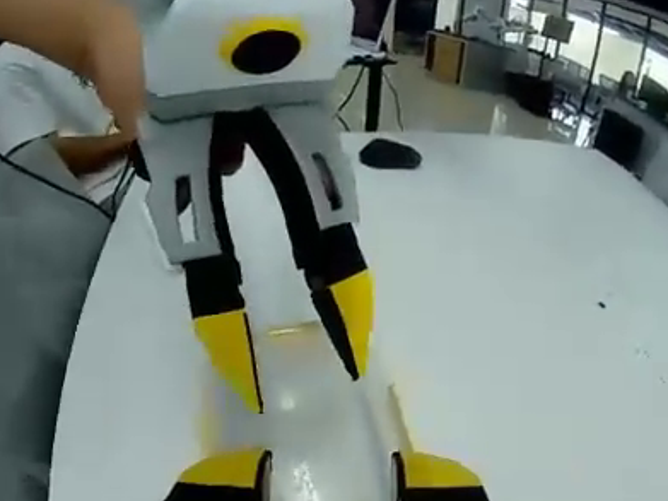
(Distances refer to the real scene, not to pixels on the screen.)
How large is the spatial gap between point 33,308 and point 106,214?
188 millimetres

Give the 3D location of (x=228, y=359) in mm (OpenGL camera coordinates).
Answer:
(-43, -44, -136)

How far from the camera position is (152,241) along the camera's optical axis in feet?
1.31

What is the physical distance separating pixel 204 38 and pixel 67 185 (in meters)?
0.43

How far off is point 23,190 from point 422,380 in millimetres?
482

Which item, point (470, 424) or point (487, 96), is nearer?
point (470, 424)

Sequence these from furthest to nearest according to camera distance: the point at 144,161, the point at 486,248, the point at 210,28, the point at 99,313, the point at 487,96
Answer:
the point at 487,96, the point at 486,248, the point at 99,313, the point at 144,161, the point at 210,28

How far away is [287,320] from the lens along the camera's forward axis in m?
0.32

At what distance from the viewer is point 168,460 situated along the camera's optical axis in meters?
0.21

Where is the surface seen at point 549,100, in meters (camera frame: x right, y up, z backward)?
(2.656, 1.897, -3.602)

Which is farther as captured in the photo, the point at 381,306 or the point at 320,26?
the point at 381,306

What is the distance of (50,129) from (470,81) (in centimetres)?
451.6

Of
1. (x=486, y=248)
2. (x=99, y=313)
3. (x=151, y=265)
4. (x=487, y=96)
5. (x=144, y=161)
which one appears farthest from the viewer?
(x=487, y=96)

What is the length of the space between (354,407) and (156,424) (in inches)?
6.15

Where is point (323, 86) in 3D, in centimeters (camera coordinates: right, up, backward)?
(-0.4, 7.2, -14.5)

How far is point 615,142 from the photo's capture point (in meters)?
2.84

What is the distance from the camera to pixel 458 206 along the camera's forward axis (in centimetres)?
48.6

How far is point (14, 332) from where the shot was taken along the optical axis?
254mm

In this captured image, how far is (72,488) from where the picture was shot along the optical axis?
174mm

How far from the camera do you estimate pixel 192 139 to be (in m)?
0.14

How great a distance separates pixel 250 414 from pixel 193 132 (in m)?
0.20

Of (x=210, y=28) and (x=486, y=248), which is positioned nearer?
(x=210, y=28)

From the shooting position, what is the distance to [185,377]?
0.875 ft
